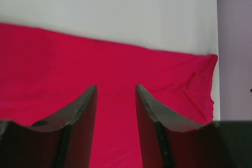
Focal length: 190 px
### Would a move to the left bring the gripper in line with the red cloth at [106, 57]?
yes

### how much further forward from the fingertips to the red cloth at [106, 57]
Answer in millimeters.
About 142 mm along the axis.

